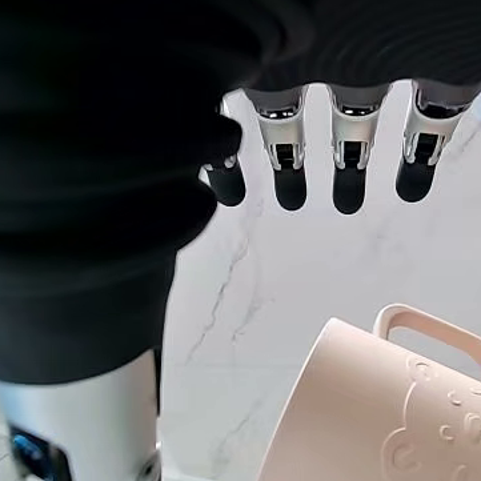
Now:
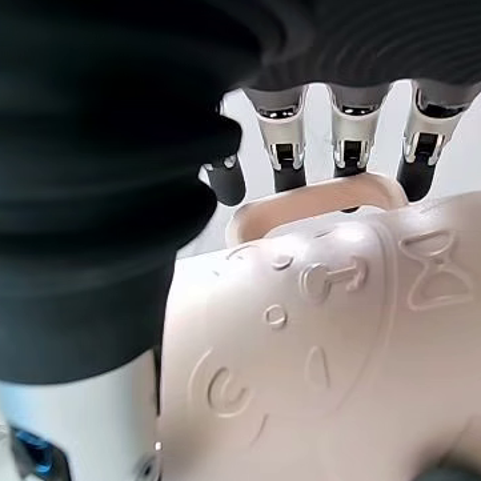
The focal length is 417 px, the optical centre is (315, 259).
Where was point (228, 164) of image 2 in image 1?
on the gripper
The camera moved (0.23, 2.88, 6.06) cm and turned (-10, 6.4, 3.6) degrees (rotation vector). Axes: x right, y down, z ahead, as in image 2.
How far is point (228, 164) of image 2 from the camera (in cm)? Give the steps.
Match in image 1: it moves with the camera, so can't triangulate
Depth by eye ≈ 15.9 cm
